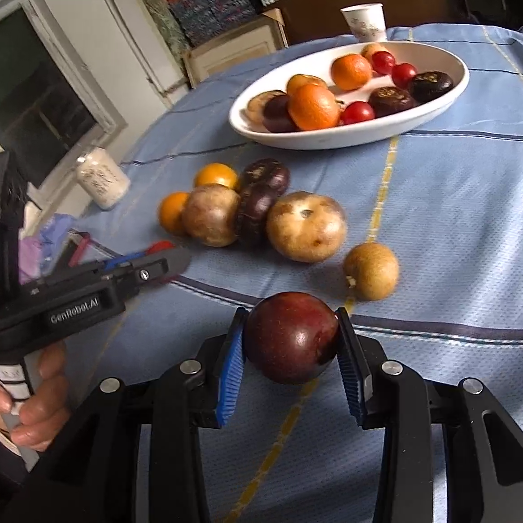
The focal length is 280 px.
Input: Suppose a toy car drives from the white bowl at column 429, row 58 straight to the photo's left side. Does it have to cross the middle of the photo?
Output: Yes
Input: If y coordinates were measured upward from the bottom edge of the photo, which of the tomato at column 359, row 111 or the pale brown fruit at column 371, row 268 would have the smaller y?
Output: The pale brown fruit
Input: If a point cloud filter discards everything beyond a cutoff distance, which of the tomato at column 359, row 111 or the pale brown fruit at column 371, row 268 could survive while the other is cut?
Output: The pale brown fruit
